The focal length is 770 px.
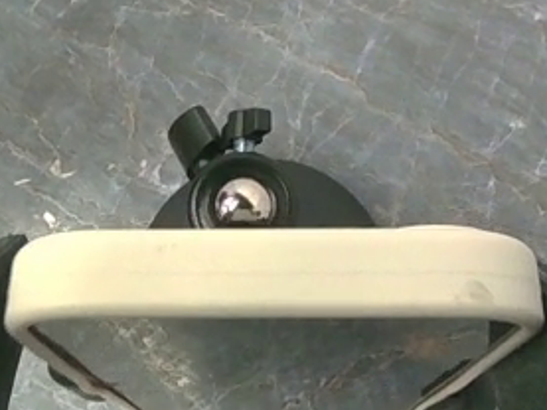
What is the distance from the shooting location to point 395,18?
384mm

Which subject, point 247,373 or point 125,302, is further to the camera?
point 247,373

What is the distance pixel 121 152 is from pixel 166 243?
0.267 m

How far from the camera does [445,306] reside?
0.109 meters

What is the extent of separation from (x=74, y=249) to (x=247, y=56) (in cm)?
28.1

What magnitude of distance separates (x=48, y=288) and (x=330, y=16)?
0.985 feet

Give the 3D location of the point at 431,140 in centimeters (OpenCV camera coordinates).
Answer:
(7.5, -3.1, 36.9)

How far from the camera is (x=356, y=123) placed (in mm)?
371

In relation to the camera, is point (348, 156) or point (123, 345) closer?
point (123, 345)

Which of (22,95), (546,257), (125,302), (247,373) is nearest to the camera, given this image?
(125,302)

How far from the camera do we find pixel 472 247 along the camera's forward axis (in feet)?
0.368

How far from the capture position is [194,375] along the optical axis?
14.6 cm

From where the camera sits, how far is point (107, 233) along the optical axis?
11.1cm

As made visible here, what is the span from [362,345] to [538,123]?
0.276 m

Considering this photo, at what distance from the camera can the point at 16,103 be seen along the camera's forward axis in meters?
0.378

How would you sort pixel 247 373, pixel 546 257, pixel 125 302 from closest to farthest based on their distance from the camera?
pixel 125 302 → pixel 247 373 → pixel 546 257

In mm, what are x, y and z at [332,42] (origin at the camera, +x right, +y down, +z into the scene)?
(29, -81, 381)

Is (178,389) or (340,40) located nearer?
(178,389)

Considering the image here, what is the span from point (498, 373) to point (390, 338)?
0.118ft

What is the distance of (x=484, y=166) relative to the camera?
365 mm

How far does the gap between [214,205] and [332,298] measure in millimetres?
81

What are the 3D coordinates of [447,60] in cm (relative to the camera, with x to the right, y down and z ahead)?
(8.5, -7.2, 37.8)

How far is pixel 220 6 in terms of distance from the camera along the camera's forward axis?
387mm
